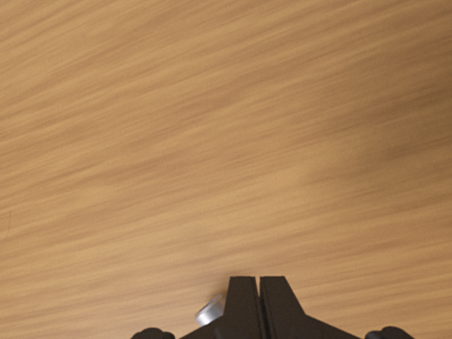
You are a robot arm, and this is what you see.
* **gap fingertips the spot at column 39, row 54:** 12.1 cm
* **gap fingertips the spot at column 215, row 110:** 6.5 cm
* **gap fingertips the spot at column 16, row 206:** 11.1 cm
